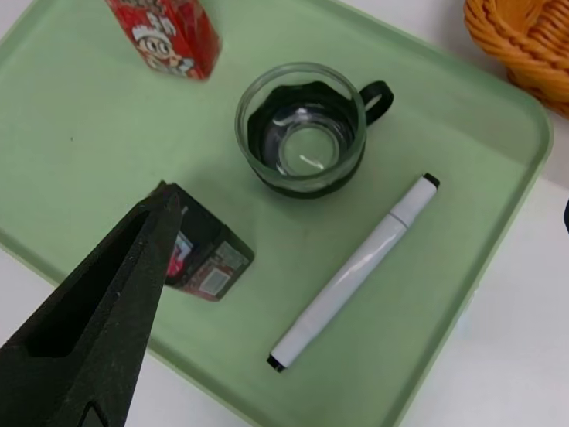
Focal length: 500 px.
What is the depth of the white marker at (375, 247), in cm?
30.7
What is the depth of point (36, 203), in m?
0.345
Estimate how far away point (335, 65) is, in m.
0.356
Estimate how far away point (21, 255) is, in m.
0.336
